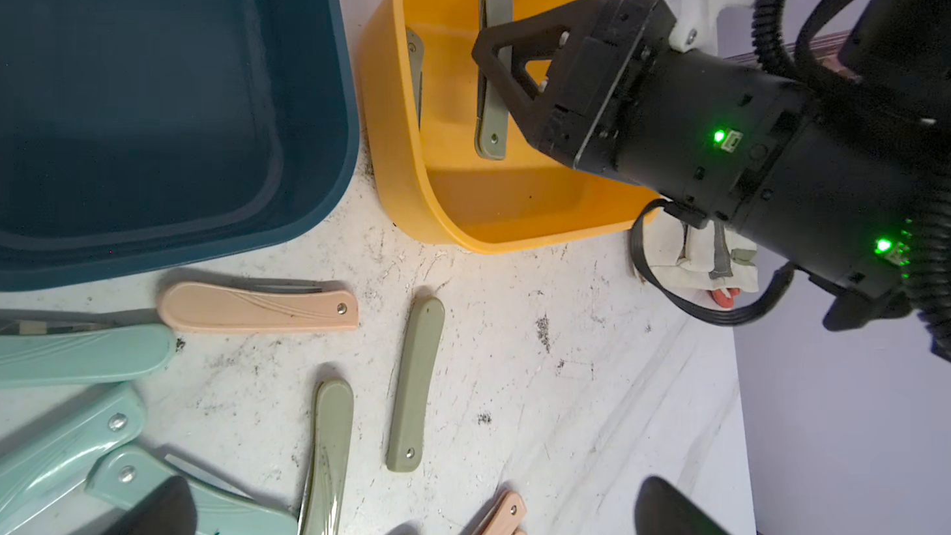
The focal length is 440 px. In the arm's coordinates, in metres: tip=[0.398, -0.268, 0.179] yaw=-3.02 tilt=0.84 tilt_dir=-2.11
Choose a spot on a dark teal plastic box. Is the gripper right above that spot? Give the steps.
Dark teal plastic box: pixel (81, 105)
Spot straight below the gripper: (247, 402)
Offset right in the image ~ -0.077 m
Offset up in the image ~ 0.124 m
Image right, in the arm's axes = (cos(yaw), sin(yaw)) = (cos(-3.02), sin(-3.02)) = (-0.993, -0.121)
Image up, in the arm's axes = (-sin(yaw), cos(yaw)) = (0.121, -0.993)
Move = offset right * image right + offset up * image up = -0.077 * (-0.993, -0.121) + 0.124 * (0.121, -0.993) = (0.091, -0.114) m
New position = tip + move = (0.398, -0.268) + (0.091, -0.114) = (0.489, -0.382) m
Length of the move = sqrt(0.091**2 + (-0.114)**2) = 0.146 m
Lined up (within 0.02 m)? 0.146 >= 0.02, so no
